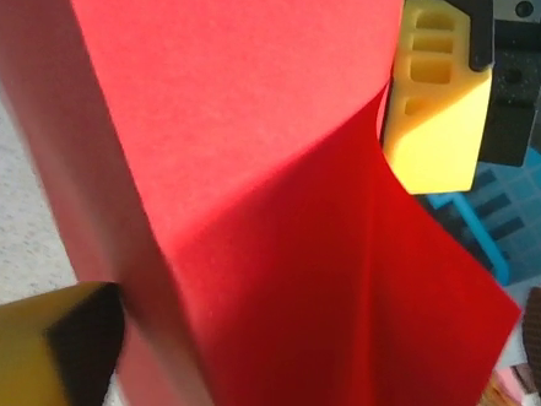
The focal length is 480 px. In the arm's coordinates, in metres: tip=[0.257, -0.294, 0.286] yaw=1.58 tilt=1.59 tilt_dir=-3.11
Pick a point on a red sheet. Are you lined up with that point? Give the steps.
Red sheet: at (180, 4)
Spot straight below the gripper: (321, 308)
Offset right in the image: about -0.059 m
Offset up in the image: about 0.005 m
Image right, in the arm's axes = (cos(yaw), sin(yaw)) = (cos(1.58), sin(1.58)) = (-0.009, 1.000)
Image up, in the arm's axes = (-sin(yaw), cos(yaw)) = (-1.000, -0.009)
Move = offset right * image right + offset up * image up = -0.059 * (-0.009, 1.000) + 0.005 * (-1.000, -0.009) = (-0.004, -0.059) m
New position = tip + move = (0.257, -0.294) + (-0.004, -0.059) = (0.253, -0.353) m
Distance to move = sqrt((-0.004)^2 + (-0.059)^2) = 0.059 m
Lined up (within 0.02 m)? 0.059 >= 0.02, so no
